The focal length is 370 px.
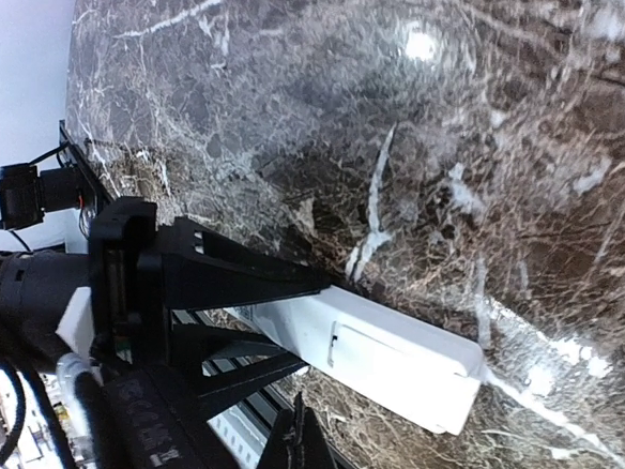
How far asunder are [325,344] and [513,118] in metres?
0.118

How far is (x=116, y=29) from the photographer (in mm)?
311

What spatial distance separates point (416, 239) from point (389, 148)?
38mm

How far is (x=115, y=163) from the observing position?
35.9 cm

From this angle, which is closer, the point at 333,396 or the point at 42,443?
the point at 333,396

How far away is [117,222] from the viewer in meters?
0.115

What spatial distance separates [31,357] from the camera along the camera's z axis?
0.113 metres

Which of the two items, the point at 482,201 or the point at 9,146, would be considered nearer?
the point at 482,201

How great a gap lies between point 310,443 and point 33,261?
13.3 centimetres

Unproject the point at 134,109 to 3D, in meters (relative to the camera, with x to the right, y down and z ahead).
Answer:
(-0.165, -0.117, 0.301)

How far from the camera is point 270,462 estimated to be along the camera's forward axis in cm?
6.5

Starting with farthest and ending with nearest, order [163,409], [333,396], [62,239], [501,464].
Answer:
[62,239], [333,396], [501,464], [163,409]

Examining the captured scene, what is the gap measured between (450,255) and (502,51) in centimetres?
7.7

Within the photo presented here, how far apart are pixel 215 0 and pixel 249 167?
114 mm

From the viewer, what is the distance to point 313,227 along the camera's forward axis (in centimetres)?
17.9

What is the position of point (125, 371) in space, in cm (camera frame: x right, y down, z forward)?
(-6.9, 5.1, 11.8)

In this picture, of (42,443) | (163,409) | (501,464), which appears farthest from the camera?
(42,443)

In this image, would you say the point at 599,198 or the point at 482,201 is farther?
the point at 482,201

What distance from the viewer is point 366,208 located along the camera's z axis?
15.5cm

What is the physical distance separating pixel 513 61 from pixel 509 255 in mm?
67

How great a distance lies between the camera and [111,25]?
31.9cm

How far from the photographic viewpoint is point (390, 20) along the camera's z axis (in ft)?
0.418

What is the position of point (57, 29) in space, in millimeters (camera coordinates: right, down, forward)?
(-431, -354, 452)
